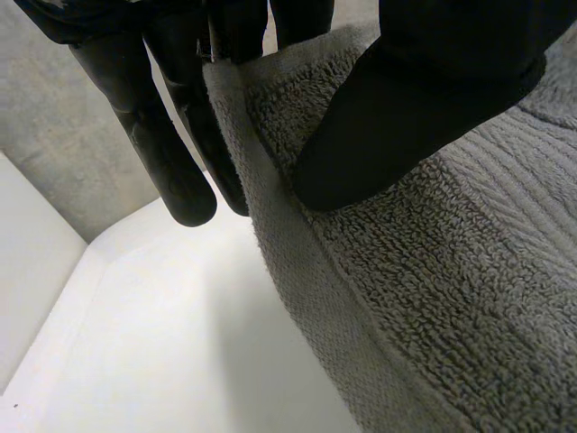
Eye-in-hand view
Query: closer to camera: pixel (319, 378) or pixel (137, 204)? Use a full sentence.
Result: In the depth comparison of pixel (319, 378) and pixel (137, 204), the closer one is pixel (319, 378).
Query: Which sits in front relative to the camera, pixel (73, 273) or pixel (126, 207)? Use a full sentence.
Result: Of pixel (73, 273) and pixel (126, 207), the shallower in depth is pixel (73, 273).
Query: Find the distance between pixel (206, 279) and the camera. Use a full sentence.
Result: Pixel (206, 279) sits 27.9 cm from the camera.
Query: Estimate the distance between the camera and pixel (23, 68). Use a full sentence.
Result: From the look of it, pixel (23, 68) is 44.2 cm from the camera.
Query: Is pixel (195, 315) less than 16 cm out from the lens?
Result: Nope
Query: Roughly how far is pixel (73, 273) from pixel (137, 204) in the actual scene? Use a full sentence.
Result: The straight-line distance between pixel (73, 273) and pixel (137, 204) is 14.1 cm.
